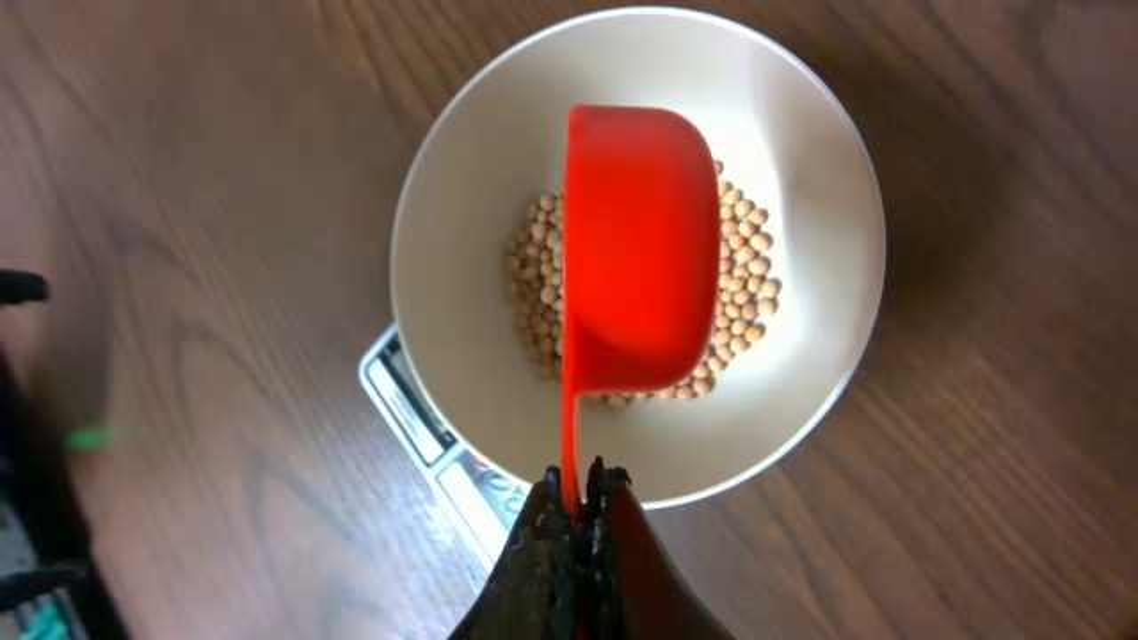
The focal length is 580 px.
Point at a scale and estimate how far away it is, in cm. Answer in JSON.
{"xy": [480, 495], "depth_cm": 29.5}
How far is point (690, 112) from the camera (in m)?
0.229
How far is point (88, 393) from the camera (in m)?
0.419
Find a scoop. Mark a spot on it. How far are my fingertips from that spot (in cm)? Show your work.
Where the fingertips would meet: pixel (562, 529), depth ≈ 9.5 cm
Scoop: pixel (642, 196), depth ≈ 9.0 cm
Forward = object depth − fingertip depth = 9.0 − 9.5 = -0.5 cm
Right of the fingertips ≈ 1.3 cm
Down from the fingertips ≈ -5.4 cm
Total distance = √(forward² + right² + down²) = √((-0.5)² + 1.3² + (-5.4)²) = 5.6 cm
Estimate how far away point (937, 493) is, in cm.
24.5
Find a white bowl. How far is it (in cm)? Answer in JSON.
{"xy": [673, 59], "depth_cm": 20.6}
